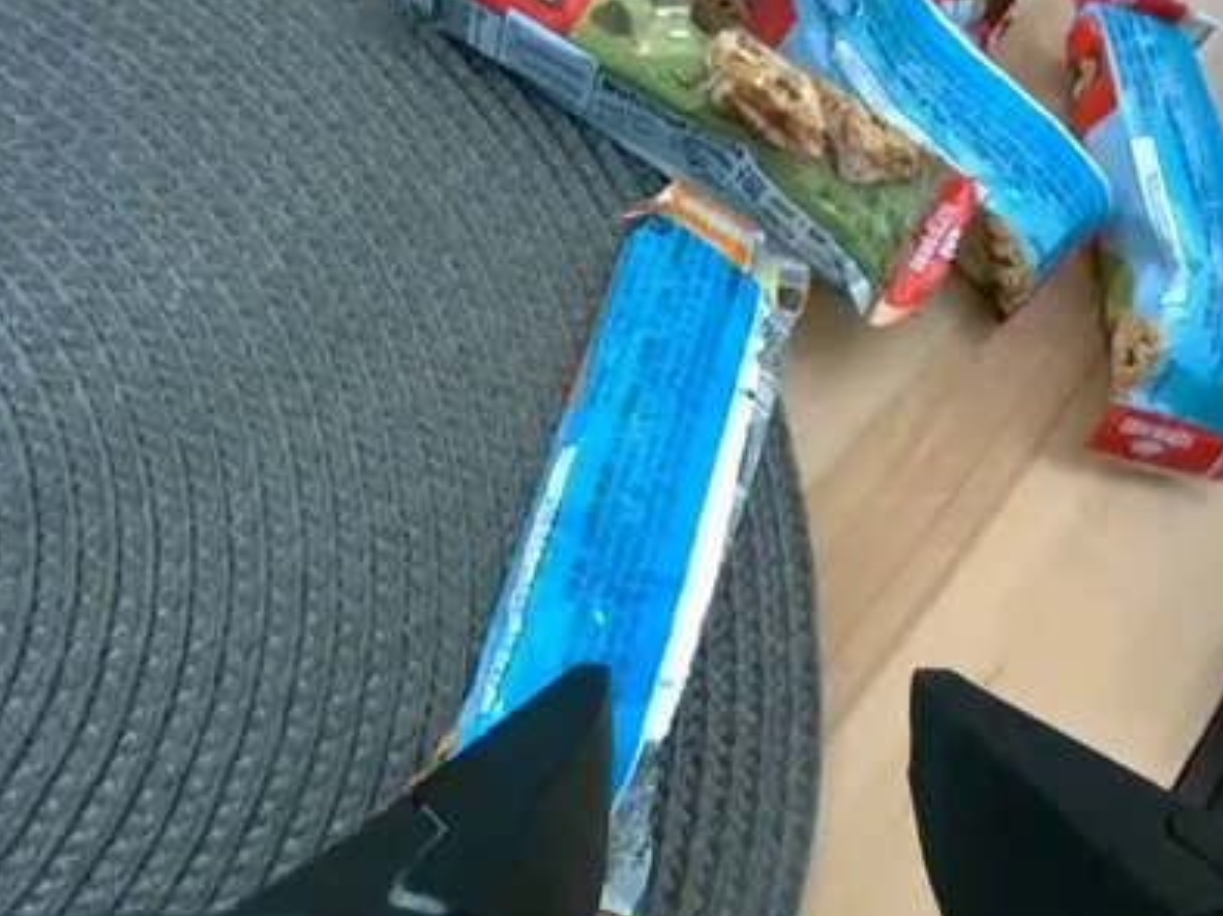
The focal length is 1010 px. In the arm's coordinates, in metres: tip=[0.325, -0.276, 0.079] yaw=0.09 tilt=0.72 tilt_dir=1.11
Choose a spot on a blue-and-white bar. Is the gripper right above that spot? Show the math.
Blue-and-white bar: at (650, 495)
Where the gripper would land: (622, 729)
Offset right in the image: about 0.005 m
Offset up in the image: about 0.037 m
Image right, in the arm's axes = (cos(yaw), sin(yaw)) = (cos(0.09), sin(0.09)) = (0.996, 0.090)
Image up, in the arm's axes = (-sin(yaw), cos(yaw)) = (-0.090, 0.996)
Move = offset right * image right + offset up * image up = 0.005 * (0.996, 0.090) + 0.037 * (-0.090, 0.996) = (0.002, 0.037) m
New position = tip + move = (0.325, -0.276) + (0.002, 0.037) = (0.327, -0.239) m
Length of the move = sqrt(0.002^2 + 0.037^2) = 0.037 m
Lined up (within 0.02 m)? 0.037 >= 0.02, so no
